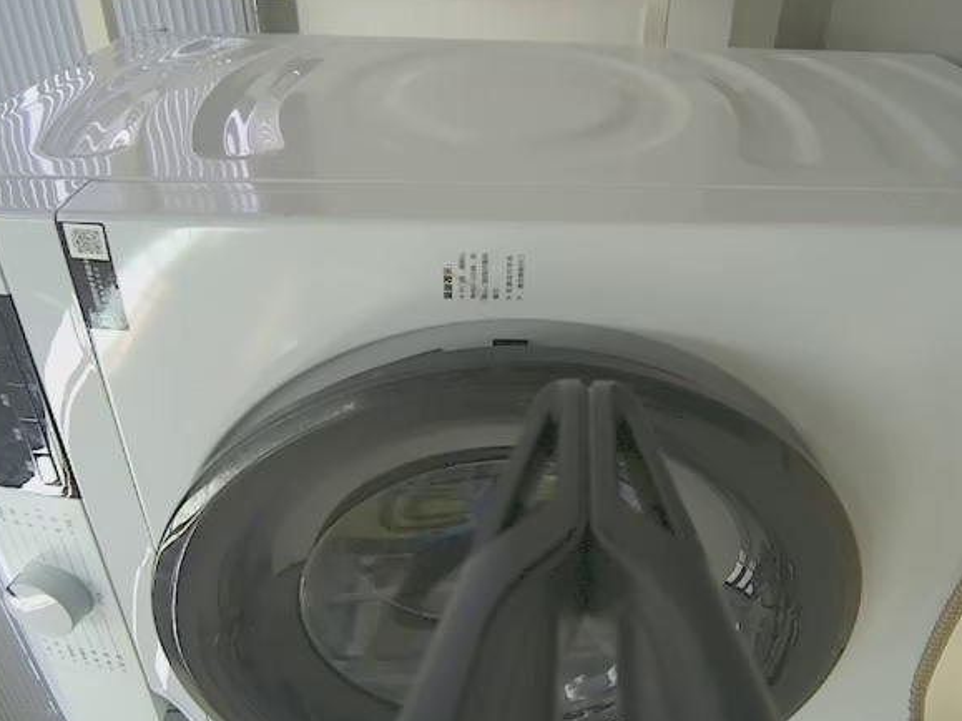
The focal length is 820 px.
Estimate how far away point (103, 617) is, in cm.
56.5
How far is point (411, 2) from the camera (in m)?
1.111
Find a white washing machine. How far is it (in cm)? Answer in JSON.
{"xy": [256, 259], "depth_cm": 43.4}
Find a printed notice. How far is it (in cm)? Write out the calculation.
Location: (485, 276)
Endpoints: (443, 273), (526, 277)
Size in pixels = √((526 - 443)² + (277 - 273)²) = 83 px
Real size ≈ 4.5 cm
Depth = focal length · real size / size in pixels = 820 · 4.5 / 83 = 44.5 cm
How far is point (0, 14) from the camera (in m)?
1.101
